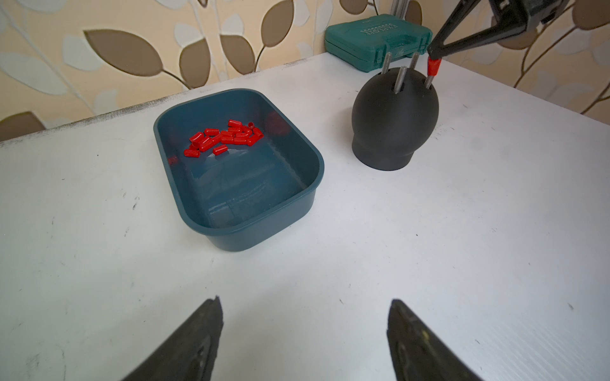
Tell me the distance between the camera and the white bench at <362, 247>.
approximately 25.5 cm

The red sleeve at <433, 67> — depth?
approximately 26.7 cm

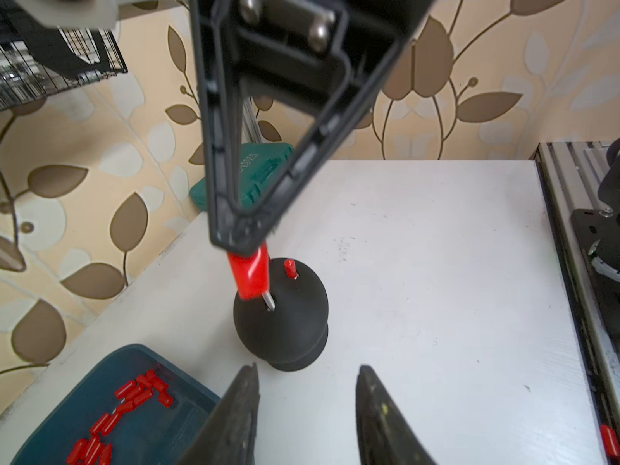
Tell me the distance between the camera and the red sleeve at <289, 268>.
approximately 28.2 cm

Point <3, 374> — depth?
approximately 39.9 cm

